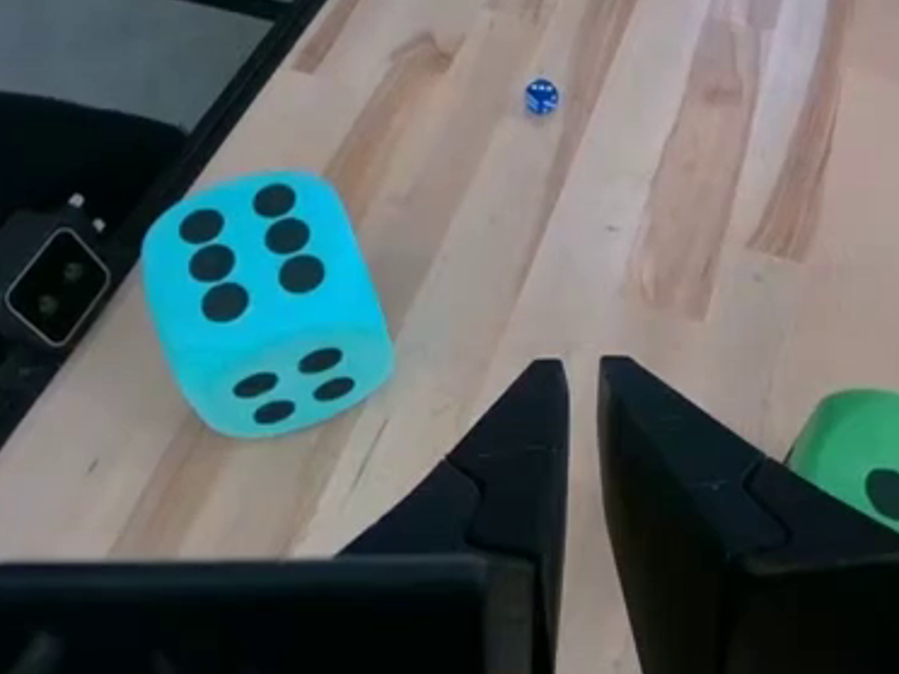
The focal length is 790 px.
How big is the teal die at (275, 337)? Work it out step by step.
Real span ≈ 10.4 cm
Edges: (219, 187), (308, 425)
Span in pixels = sqrt((308 - 219)^2 + (425 - 187)^2) = 254 px
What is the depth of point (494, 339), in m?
0.36
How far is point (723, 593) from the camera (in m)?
0.06
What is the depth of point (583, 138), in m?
0.43
